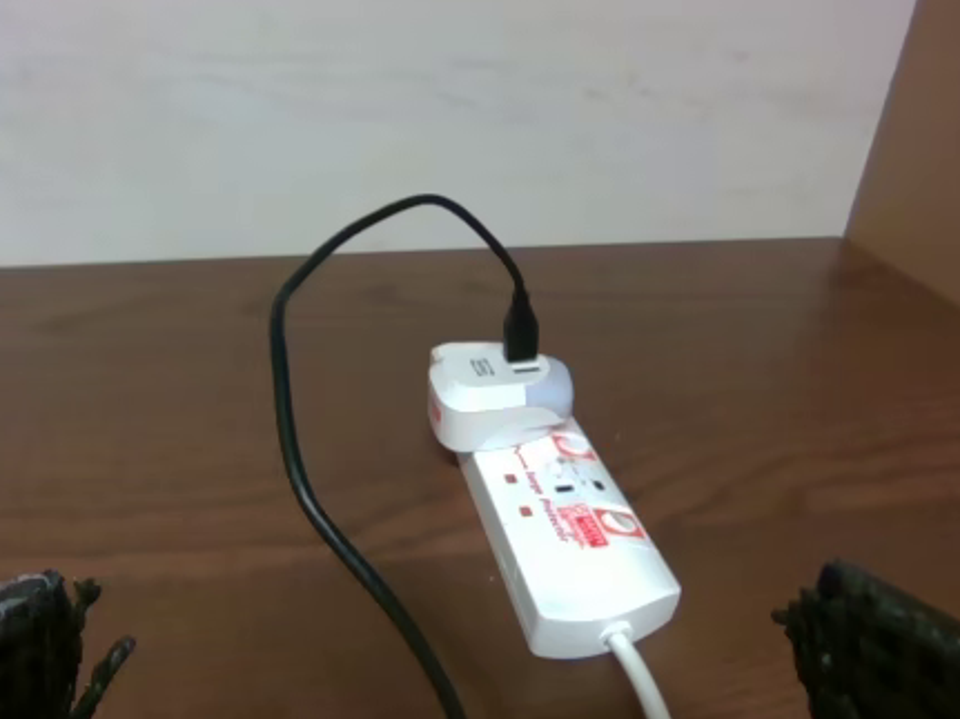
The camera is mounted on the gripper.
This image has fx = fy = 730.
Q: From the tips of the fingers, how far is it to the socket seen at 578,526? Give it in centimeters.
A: About 22.9cm.
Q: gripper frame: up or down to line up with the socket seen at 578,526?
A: Down.
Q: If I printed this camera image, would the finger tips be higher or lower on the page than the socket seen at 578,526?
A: Lower.
